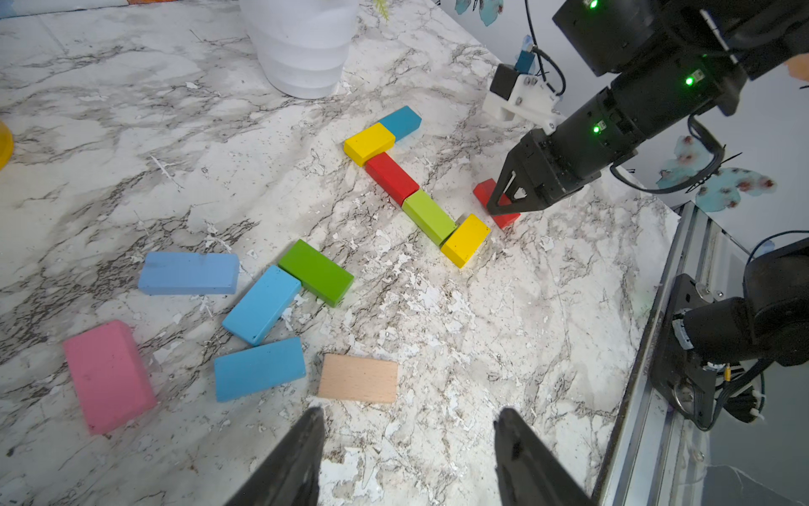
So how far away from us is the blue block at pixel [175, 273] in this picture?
0.216 m
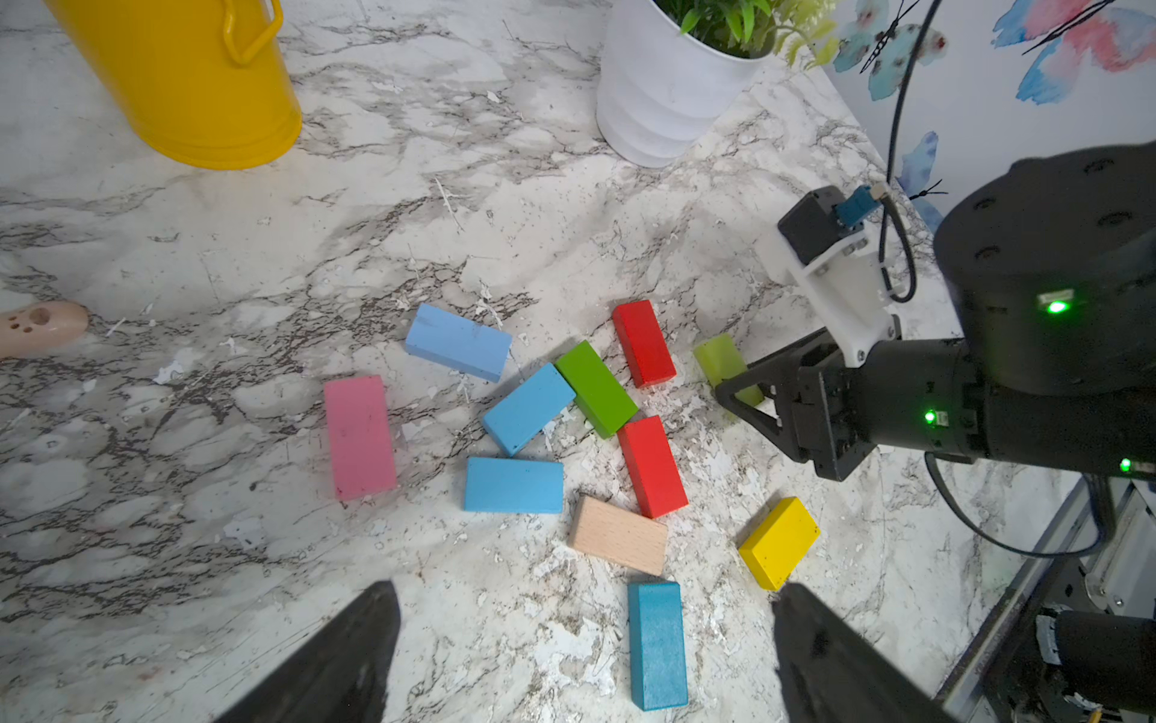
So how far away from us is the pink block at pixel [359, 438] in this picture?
0.219 m
